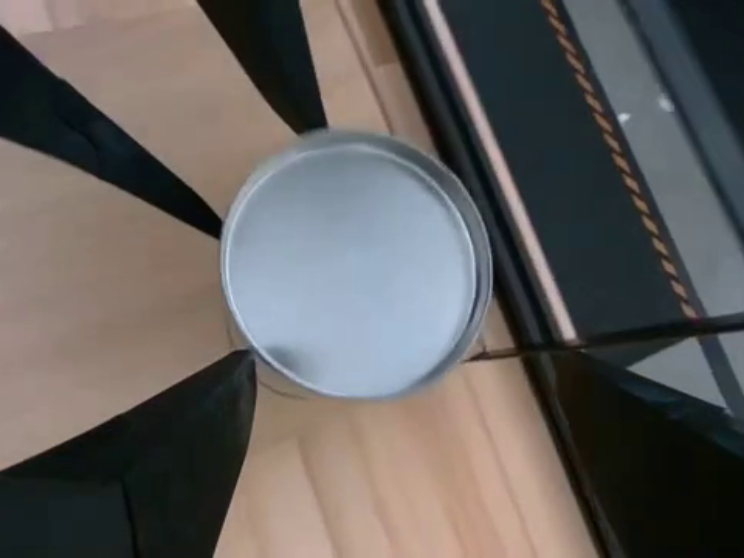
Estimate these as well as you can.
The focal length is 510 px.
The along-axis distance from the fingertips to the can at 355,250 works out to 1.0 in.
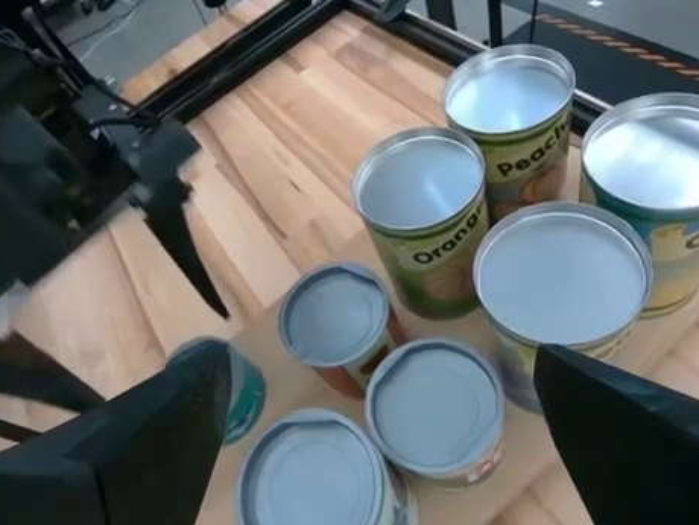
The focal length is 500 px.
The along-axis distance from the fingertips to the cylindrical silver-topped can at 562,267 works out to 3.9 in.
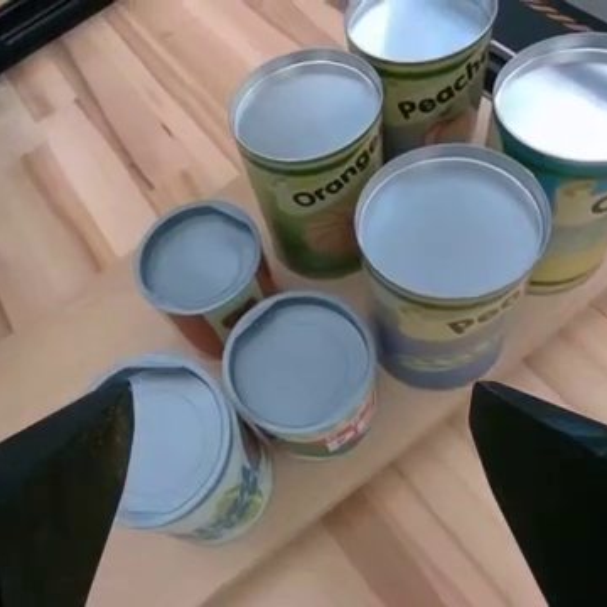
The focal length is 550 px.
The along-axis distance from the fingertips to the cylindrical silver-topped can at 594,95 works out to 5.2 in.
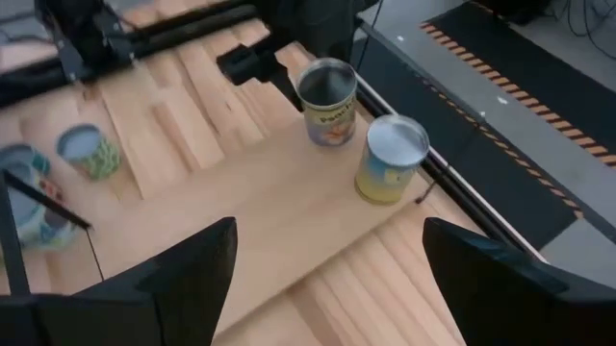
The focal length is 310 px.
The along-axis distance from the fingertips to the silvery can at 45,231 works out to 9.4 in.
